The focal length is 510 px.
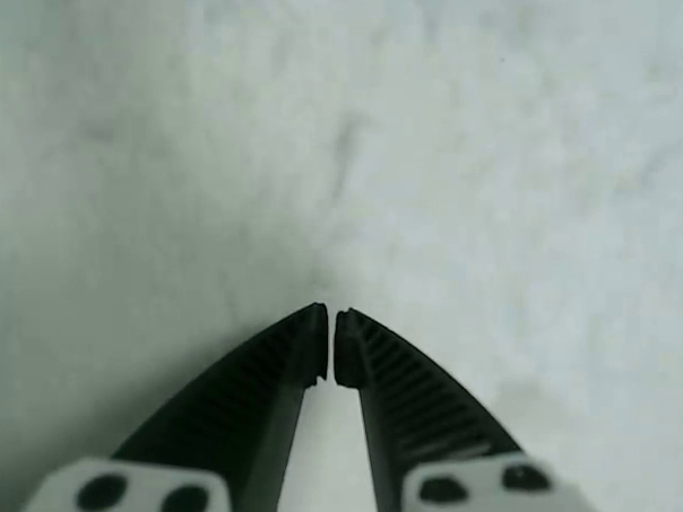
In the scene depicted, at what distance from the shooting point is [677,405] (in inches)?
5.49

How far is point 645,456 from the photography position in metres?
0.138

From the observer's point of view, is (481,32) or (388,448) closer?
(388,448)

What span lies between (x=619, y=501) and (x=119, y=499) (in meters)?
0.130

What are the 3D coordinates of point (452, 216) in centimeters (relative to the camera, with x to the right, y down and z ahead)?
(3.0, -1.1, 13.6)

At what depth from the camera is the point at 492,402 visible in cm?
13.6

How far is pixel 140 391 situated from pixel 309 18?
10.7 cm

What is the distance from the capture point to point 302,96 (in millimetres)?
137

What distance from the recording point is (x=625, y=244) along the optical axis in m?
0.138

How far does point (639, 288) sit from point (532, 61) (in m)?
0.069

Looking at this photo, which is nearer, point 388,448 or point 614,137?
point 388,448

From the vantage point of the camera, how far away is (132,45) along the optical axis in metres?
0.136

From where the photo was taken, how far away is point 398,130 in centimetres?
13.7

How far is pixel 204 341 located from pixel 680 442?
0.438 ft

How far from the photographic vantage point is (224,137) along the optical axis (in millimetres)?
136

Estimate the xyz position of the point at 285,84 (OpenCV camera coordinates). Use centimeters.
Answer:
(-1.5, -4.6, 13.7)

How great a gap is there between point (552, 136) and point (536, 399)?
72mm

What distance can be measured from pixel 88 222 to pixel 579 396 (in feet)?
0.451

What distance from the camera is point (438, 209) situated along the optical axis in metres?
0.136

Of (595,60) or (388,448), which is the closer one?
(388,448)

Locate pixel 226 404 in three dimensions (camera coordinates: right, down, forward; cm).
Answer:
(-2.2, 2.8, 9.8)
